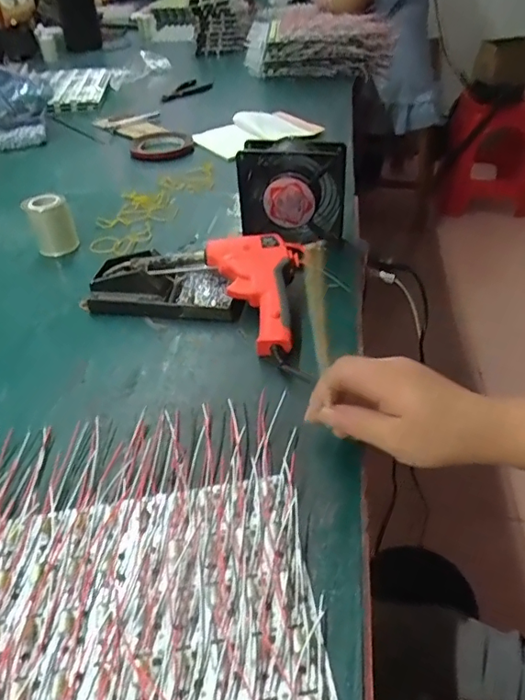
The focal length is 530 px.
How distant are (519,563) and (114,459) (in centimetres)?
137.0

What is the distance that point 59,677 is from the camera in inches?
11.83

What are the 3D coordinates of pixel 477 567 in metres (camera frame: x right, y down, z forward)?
(0.592, 0.597, 1.460)

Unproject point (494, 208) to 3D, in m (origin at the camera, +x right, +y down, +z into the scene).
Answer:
(1.002, -0.613, 2.295)

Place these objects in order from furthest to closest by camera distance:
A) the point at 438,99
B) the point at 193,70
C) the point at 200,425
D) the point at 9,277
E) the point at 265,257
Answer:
the point at 438,99 > the point at 193,70 > the point at 9,277 > the point at 265,257 > the point at 200,425

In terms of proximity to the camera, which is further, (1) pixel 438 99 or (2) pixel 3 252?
(1) pixel 438 99

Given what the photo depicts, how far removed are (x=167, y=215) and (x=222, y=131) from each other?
339mm

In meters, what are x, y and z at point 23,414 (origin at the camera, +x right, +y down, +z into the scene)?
(-0.208, 0.056, 0.461)

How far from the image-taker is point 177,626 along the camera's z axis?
0.319m

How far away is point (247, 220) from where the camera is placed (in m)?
0.658

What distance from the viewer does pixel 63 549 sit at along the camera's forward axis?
0.362 meters

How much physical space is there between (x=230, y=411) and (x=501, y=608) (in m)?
1.382

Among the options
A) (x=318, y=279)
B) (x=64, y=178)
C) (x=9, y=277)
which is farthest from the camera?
(x=64, y=178)

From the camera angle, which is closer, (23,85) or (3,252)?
(3,252)

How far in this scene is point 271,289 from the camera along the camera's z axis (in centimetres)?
53.4

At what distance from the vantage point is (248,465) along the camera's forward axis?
411 millimetres

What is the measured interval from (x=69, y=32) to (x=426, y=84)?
54.82 inches

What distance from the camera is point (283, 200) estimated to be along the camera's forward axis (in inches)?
24.44

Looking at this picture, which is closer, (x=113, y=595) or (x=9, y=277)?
(x=113, y=595)

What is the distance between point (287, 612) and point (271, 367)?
0.223 m

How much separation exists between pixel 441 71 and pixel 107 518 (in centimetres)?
231.4

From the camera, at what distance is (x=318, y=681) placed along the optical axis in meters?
0.295

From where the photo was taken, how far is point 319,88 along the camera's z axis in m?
1.184
